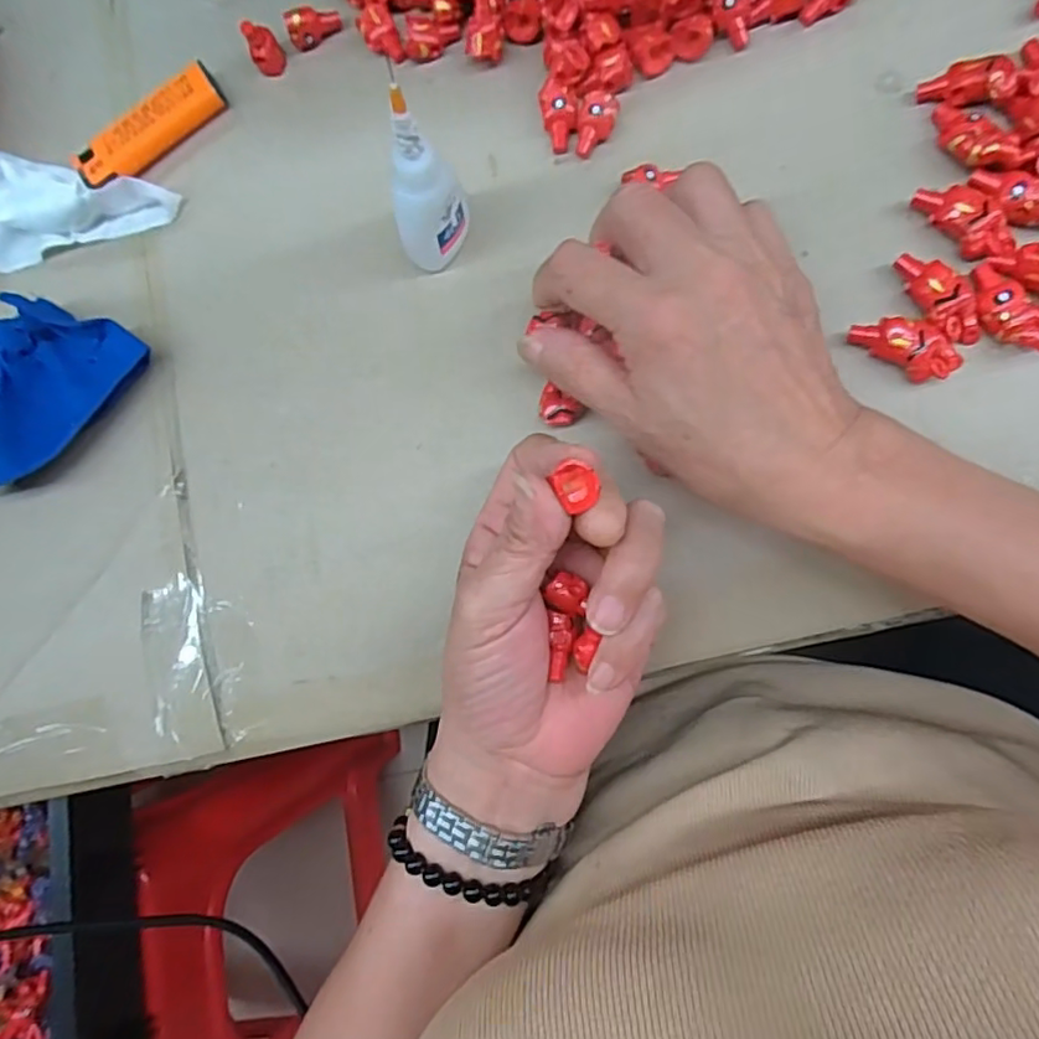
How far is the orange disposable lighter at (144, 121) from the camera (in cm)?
33.5
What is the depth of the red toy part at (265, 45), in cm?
33.3
